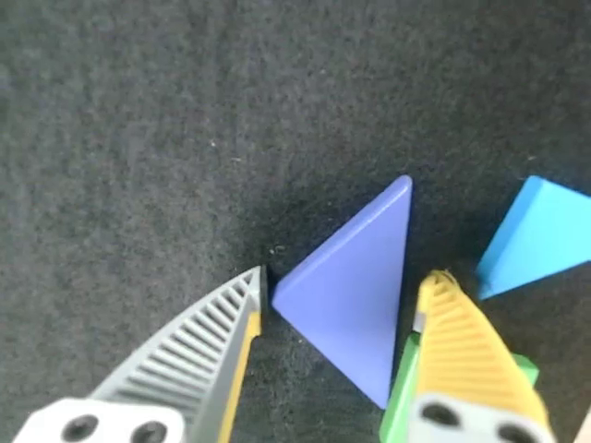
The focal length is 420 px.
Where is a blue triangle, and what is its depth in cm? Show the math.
Location: (339, 297)
Endpoints: (281, 280), (399, 292)
Span in the image = sqrt((399 - 281)^2 + (292 - 280)^2) = 119 px
Actual span: about 3.0 cm
Depth = focal length * actual span / span in the image = 420 * 3.0 / 119 = 10.6 cm
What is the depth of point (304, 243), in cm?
11.0
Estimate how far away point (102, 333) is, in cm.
11.8
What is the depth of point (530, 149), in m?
0.103
